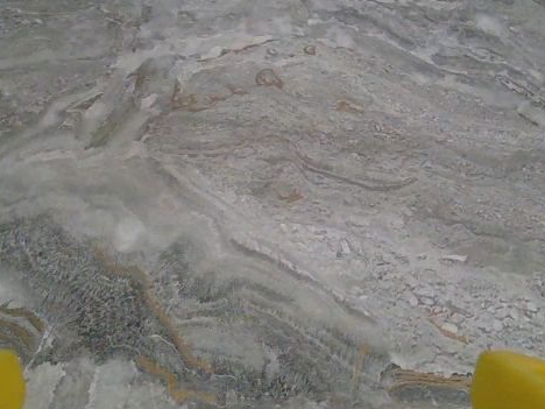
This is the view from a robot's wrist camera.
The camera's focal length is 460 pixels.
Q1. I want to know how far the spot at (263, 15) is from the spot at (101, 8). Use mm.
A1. ~96 mm

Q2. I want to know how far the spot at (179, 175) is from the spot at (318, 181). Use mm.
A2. ~59 mm

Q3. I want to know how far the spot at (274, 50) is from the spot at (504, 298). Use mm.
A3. ~163 mm

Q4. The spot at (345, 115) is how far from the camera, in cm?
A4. ~22.0 cm

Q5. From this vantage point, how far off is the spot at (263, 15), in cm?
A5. ~26.7 cm

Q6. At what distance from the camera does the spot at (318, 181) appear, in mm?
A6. ~195 mm

